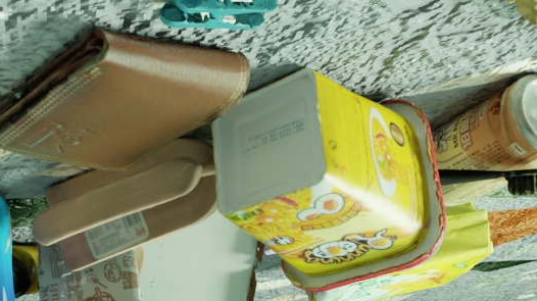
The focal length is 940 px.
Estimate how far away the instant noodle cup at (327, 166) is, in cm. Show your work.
Edges: (217, 187), (439, 187)
Physical size across the view ≈ 13.9 cm
Size in pixels = 439 - 217 = 222 px
Depth = focal length * physical size / size in pixels = 940 * 13.9 / 222 = 58.9 cm
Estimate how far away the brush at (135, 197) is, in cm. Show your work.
Edges: (35, 239), (215, 169)
Physical size across the view ≈ 13.1 cm
Size in pixels = sqrt((215 - 35)^2 + (239 - 169)^2) = 193 px
Depth = focal length * physical size / size in pixels = 940 * 13.1 / 193 = 63.8 cm
